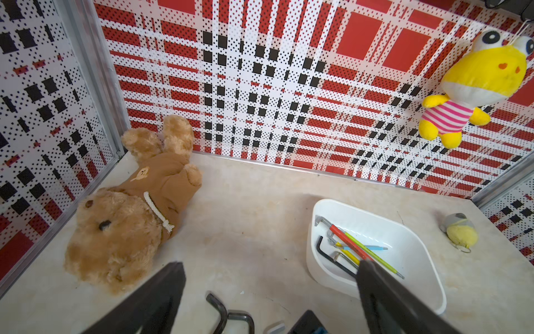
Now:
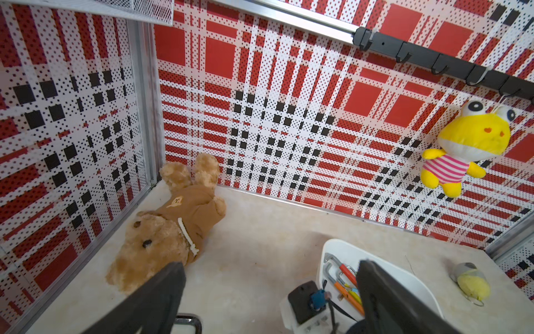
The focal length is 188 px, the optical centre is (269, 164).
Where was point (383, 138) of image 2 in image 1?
[380, 86]
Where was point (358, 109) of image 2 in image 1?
[353, 51]
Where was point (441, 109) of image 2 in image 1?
[449, 46]
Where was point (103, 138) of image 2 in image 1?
[30, 99]
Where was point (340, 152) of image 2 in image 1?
[331, 106]
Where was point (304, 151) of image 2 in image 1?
[292, 107]
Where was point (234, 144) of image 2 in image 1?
[209, 103]
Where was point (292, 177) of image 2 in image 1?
[279, 138]
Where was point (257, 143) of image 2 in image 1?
[236, 100]
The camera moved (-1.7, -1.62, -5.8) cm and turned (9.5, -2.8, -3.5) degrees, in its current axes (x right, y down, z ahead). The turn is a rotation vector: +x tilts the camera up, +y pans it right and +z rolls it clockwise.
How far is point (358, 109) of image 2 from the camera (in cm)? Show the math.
In image 1: (353, 51)
Lens distortion: small, but non-square pixels can throw off triangulation
Depth ~ 49.5 cm
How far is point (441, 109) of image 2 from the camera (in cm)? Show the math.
In image 1: (449, 46)
Lens distortion: small, but non-square pixels can throw off triangulation
Depth ~ 47.5 cm
